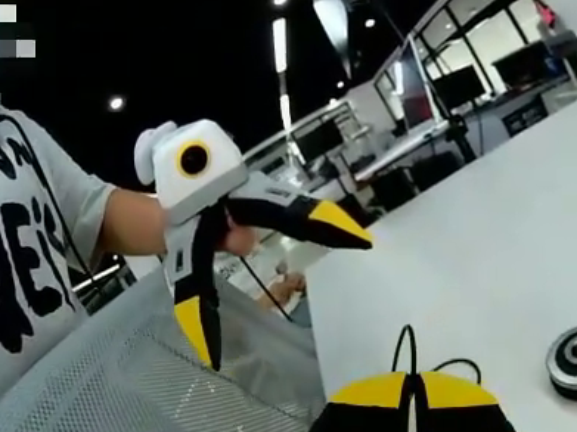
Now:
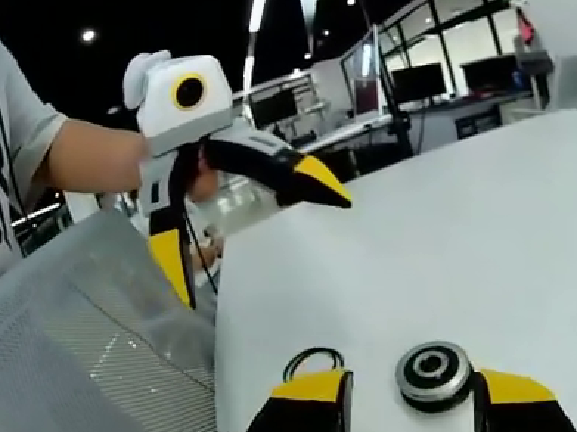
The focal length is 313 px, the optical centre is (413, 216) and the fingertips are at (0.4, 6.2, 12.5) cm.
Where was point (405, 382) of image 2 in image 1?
[557, 371]
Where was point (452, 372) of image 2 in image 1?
out of view
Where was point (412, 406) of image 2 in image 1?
[564, 395]
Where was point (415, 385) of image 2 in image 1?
[569, 373]
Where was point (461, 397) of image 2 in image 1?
out of view
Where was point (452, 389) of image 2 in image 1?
out of view
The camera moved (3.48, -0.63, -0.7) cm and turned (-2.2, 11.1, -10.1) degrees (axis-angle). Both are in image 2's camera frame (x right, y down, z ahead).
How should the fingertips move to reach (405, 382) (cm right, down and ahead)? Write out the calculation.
Same point in image 1: (557, 371)
Lens distortion: too large to triangulate
Depth ≈ 15.3 cm
Right of the camera ≈ -0.4 cm
Down from the camera ≈ 9.0 cm
Offset = (right, down, depth) - fingertips = (-0.4, 9.0, 15.3) - (0.4, 6.2, 12.5) = (-0.8, 2.8, 2.8) cm
Between the fingers? no
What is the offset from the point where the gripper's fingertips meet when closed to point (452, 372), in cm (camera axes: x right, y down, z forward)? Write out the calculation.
Same point in image 1: out of view, so can't triangulate
Depth ≈ 15.0 cm
Right of the camera ≈ 2.1 cm
Down from the camera ≈ 8.2 cm
Offset = (right, down, depth) - fingertips = (2.1, 8.2, 15.0) - (0.4, 6.2, 12.5) = (1.7, 2.0, 2.5) cm
Between the fingers? no
